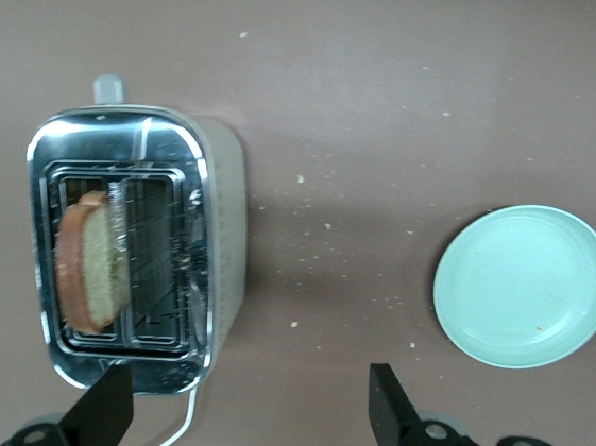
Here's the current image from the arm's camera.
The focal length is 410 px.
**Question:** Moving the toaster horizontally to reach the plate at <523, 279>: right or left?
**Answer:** right

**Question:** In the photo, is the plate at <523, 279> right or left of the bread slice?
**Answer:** right

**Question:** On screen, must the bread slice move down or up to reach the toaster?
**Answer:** up

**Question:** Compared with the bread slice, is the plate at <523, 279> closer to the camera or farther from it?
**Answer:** farther

